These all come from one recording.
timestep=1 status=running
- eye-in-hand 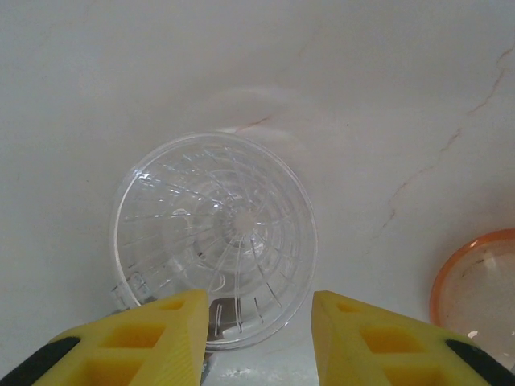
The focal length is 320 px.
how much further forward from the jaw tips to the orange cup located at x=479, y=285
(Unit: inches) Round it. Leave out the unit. 3
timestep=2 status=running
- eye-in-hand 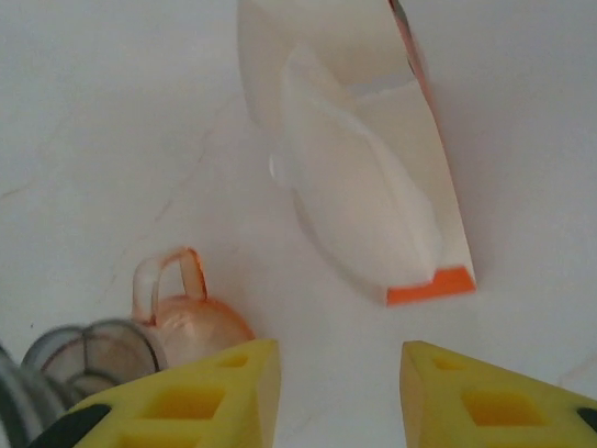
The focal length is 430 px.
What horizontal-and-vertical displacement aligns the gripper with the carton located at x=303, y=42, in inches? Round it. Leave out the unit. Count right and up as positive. (-1, +2)
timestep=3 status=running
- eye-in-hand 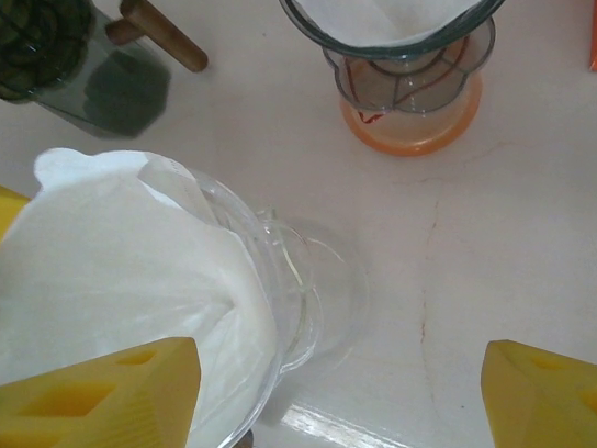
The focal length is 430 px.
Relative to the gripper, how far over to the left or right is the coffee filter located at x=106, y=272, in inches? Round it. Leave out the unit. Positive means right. -4
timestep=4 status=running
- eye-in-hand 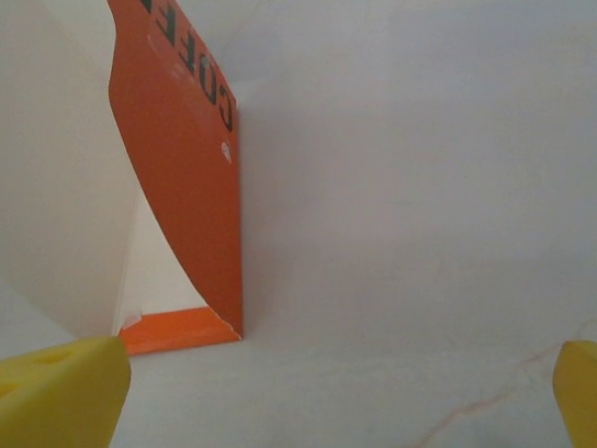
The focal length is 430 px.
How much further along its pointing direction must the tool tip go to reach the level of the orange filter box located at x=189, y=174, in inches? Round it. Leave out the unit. 3
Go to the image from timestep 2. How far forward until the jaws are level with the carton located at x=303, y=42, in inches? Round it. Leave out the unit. 4
